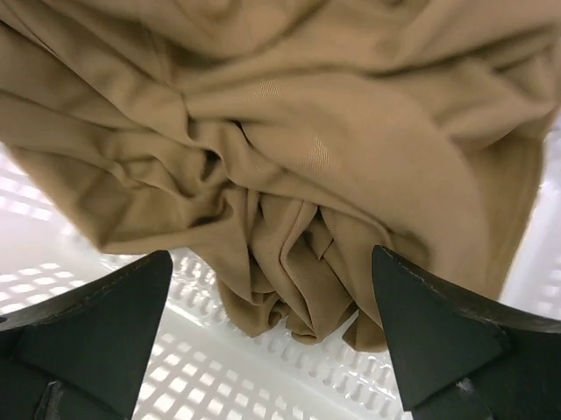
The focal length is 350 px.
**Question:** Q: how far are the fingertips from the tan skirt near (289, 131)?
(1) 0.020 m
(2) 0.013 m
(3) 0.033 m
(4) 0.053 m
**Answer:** 4

